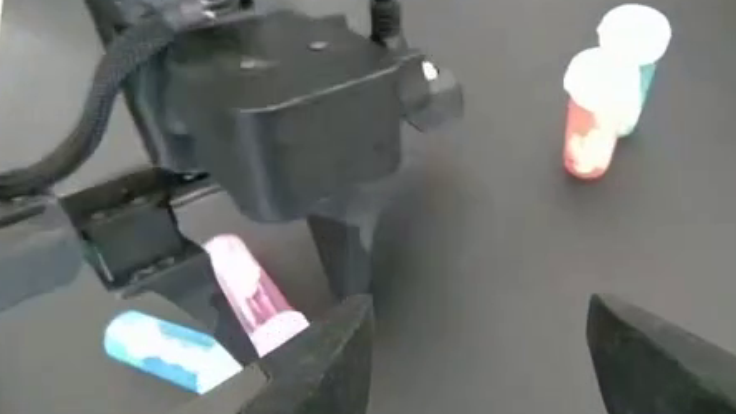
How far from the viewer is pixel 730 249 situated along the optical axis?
215mm

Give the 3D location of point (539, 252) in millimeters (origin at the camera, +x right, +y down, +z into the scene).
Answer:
(79, 21, 236)

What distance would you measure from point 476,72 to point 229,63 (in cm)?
18.1

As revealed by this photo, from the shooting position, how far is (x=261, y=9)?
0.561 ft

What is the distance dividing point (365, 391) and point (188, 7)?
0.12 metres

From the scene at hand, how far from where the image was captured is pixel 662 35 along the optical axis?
203mm

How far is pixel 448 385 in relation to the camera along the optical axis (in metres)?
0.22

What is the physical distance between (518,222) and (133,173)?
0.527 ft

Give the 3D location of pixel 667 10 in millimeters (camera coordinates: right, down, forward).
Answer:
(168, -111, 285)

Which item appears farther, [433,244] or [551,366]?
[433,244]

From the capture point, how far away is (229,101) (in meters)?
0.13

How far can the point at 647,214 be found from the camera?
232 mm

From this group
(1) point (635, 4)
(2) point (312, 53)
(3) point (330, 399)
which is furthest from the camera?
(1) point (635, 4)

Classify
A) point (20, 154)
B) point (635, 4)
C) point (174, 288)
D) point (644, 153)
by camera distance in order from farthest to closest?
point (20, 154), point (635, 4), point (644, 153), point (174, 288)

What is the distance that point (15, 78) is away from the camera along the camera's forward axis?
1.259 feet

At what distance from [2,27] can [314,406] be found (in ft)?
1.50

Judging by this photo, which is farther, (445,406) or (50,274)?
(445,406)

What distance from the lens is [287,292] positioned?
258mm

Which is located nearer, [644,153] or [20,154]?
[644,153]

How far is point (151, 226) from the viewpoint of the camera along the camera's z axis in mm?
176

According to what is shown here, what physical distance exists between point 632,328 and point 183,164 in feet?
0.47

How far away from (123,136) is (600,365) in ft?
1.02

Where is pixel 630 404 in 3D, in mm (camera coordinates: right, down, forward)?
(43, 32, 81)
